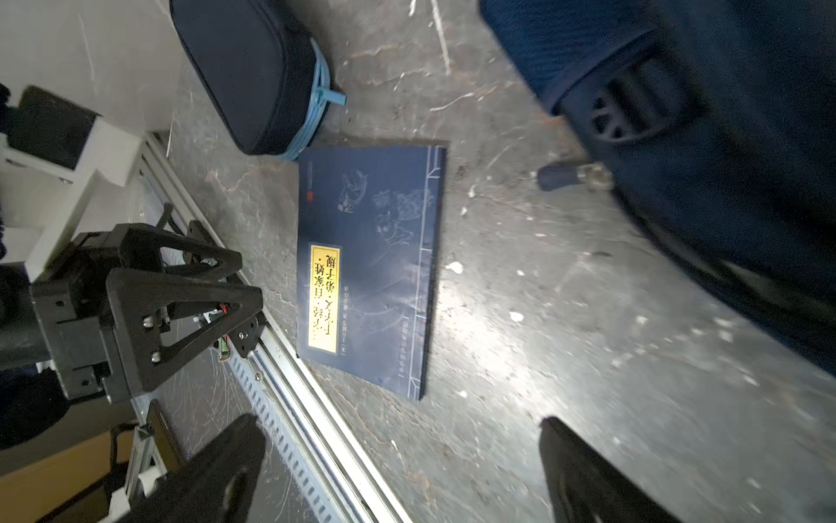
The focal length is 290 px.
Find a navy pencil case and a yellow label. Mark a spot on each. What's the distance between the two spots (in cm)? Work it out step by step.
Navy pencil case: pixel (253, 67), depth ≈ 25.5 cm
Yellow label: pixel (325, 299), depth ≈ 26.4 cm
Gap in the image plane ≈ 19.9 cm
Depth gap = 26.4 − 25.5 = 0.9 cm
Distance = √(gap in the image plane² + depth gap²) = √(19.9² + 0.9²) = 19.9 cm
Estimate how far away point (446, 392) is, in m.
0.231
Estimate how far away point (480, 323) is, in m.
0.211
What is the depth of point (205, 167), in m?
0.406
